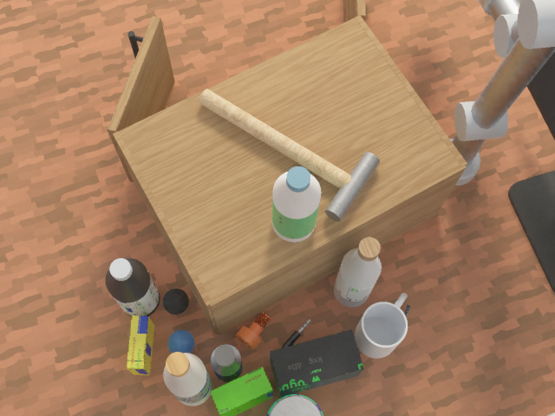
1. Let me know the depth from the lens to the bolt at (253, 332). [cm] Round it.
117 cm
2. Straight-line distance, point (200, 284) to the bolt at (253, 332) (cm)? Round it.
18 cm
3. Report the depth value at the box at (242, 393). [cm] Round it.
107 cm
